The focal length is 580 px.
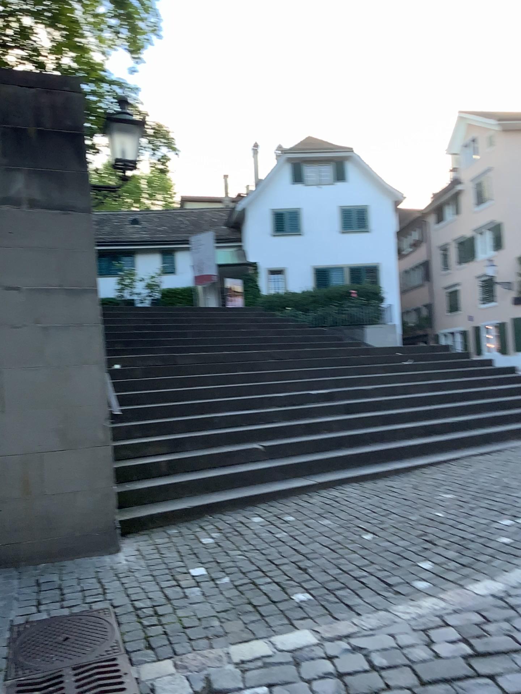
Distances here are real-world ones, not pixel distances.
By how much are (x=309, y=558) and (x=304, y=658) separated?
119cm

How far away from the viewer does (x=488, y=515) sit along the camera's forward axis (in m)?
4.22

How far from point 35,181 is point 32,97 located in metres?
0.62

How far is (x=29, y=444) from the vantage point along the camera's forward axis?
13.1ft

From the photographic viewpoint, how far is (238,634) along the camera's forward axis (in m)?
2.83

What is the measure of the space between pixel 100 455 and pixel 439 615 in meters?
2.45

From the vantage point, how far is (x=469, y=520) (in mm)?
4176

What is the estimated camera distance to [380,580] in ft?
11.1

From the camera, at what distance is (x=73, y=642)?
9.11 feet

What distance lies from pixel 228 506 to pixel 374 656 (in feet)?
7.78

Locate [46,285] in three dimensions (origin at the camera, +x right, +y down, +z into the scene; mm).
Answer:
(-1523, -391, 4117)

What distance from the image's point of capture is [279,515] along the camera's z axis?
4.57m

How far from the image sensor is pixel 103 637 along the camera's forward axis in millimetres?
2826

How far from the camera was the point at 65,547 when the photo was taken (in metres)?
3.96

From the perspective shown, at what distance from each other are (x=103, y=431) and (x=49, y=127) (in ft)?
7.39

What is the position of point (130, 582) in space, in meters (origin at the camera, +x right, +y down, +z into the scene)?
(-0.78, 1.47, 3.48)

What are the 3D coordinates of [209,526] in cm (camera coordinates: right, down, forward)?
(-39, 143, 443)
